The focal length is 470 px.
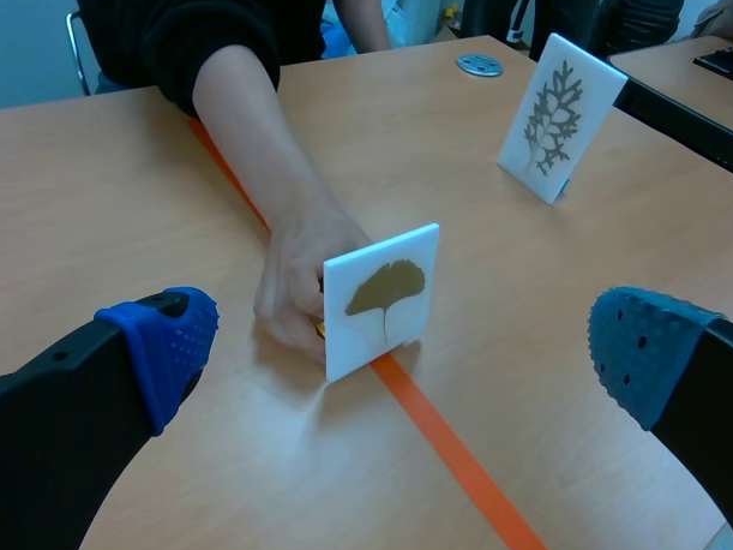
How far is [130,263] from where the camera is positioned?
1.266 feet

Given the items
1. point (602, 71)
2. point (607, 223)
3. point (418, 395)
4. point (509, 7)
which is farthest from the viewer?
point (509, 7)

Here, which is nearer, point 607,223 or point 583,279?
point 583,279

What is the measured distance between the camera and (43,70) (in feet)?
2.920

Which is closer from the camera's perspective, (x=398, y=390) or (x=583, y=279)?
(x=398, y=390)

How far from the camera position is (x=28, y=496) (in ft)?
0.204

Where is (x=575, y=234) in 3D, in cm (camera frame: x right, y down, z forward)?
(21.5, -4.1, 48.5)

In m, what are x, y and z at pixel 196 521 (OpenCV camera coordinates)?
(-0.098, 0.141, 0.264)

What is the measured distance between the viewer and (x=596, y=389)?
35.9 cm

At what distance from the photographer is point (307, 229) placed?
0.346 m

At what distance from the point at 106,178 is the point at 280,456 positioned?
12.82 inches

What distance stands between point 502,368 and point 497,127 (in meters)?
0.368

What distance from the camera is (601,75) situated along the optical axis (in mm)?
430

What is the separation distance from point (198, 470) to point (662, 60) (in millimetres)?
988

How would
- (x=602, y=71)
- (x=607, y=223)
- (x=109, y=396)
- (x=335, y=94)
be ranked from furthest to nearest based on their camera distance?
(x=335, y=94), (x=607, y=223), (x=602, y=71), (x=109, y=396)

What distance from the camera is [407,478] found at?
29.6 centimetres

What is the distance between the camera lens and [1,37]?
831 mm

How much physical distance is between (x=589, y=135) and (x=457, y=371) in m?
0.271

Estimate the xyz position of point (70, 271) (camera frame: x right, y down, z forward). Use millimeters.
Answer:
(-236, -2, 373)

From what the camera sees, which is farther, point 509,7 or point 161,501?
point 509,7

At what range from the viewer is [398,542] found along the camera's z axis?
270mm

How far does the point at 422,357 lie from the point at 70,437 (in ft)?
1.000

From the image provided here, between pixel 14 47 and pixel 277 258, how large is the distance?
85.3 cm
